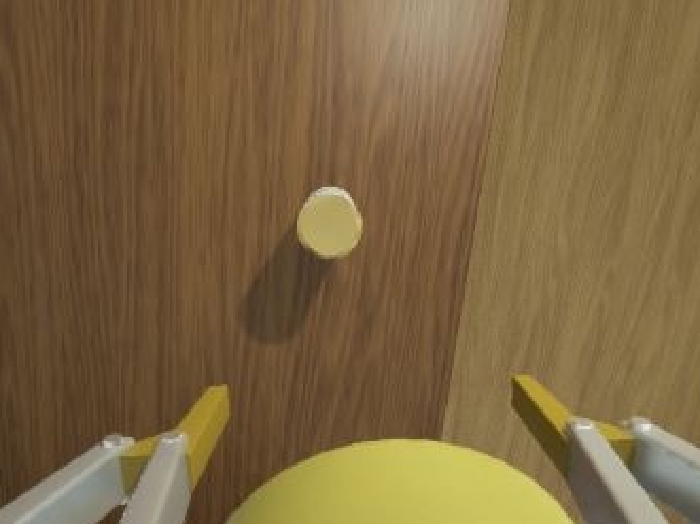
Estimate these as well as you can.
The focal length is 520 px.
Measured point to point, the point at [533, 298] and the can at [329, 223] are 1.21 m apart.
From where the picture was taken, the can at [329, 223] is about 0.42 m away.
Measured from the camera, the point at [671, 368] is 1.55 m away.
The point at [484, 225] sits 1.45 m from the camera.
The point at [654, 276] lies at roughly 1.49 m from the camera.
